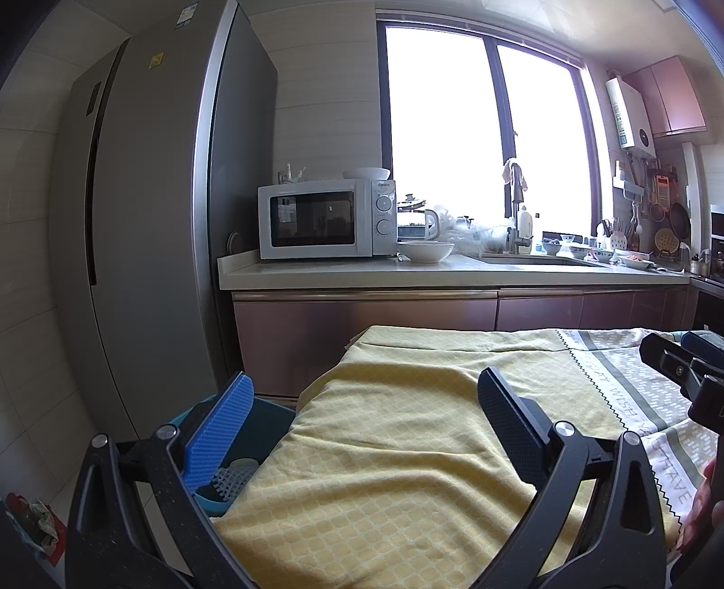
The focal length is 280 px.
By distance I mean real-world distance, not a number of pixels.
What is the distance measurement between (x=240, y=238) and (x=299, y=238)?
196 millimetres

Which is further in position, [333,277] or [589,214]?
[589,214]

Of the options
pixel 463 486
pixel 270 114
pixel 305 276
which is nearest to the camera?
pixel 463 486

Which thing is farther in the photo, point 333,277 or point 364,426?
point 333,277

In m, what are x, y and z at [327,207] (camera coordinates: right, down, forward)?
(-0.118, -0.264, 0.836)

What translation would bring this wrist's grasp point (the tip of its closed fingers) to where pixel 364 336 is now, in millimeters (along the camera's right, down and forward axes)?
(-1, 41, 354)

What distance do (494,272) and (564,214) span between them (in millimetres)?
1167

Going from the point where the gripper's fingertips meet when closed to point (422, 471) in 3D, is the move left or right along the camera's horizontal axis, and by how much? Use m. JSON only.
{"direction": "right", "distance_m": 0.046}

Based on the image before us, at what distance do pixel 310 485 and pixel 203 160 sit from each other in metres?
0.733

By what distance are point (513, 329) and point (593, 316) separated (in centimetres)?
35.1

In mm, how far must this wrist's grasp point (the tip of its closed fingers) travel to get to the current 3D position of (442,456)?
143

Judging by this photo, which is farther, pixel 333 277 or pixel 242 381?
pixel 333 277

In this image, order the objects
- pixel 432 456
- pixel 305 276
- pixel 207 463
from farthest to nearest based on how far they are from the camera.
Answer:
pixel 305 276 > pixel 432 456 > pixel 207 463

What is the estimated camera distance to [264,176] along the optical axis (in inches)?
40.75

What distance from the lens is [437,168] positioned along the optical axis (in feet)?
4.177

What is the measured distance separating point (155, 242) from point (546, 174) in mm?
1850

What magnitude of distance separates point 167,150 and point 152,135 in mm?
94

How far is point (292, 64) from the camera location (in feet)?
3.318

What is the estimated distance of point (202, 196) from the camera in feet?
1.951

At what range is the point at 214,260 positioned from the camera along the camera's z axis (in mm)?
676

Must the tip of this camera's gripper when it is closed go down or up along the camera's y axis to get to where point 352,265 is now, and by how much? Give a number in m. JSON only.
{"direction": "up", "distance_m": 0.109}

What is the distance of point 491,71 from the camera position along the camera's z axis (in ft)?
3.661

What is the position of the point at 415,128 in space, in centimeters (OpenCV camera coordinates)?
(25.2, -83.0, 122.8)

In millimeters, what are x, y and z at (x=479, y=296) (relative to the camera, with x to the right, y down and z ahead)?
(299, 8, 691)

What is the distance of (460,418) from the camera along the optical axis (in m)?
0.258

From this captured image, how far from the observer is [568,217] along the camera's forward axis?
52.73 inches

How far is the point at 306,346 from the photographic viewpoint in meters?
0.720
